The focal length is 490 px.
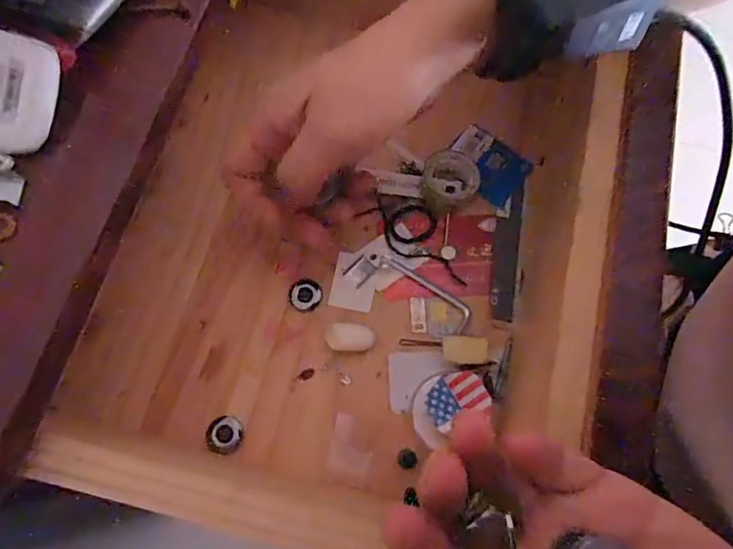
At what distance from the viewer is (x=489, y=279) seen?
30.1 cm

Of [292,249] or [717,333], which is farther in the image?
[292,249]

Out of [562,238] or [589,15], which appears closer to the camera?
[589,15]

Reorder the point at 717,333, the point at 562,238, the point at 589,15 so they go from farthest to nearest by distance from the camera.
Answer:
the point at 562,238, the point at 717,333, the point at 589,15

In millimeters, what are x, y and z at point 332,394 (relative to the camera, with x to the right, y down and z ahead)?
(-19, 70, 283)

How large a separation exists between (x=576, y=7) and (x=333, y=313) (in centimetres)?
19.9

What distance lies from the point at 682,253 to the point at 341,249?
7.66 inches

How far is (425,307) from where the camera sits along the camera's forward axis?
0.295 m

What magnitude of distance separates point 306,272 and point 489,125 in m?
0.160

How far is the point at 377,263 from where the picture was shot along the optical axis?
11.95 inches

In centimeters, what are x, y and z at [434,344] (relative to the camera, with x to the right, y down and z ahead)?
(4.1, 4.2, 28.7)

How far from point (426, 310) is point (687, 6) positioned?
0.214m

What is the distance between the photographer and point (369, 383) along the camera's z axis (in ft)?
0.932

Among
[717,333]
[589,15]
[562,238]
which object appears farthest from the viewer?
[562,238]

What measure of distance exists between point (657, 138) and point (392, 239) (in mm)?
156

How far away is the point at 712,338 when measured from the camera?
248mm

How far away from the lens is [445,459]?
0.865 ft

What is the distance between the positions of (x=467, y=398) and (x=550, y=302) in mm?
78

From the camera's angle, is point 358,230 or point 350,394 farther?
point 358,230

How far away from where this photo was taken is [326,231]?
310 mm

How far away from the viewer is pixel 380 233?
0.310 m

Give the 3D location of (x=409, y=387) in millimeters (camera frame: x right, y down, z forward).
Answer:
(25, 66, 280)

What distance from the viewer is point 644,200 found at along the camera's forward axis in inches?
10.15
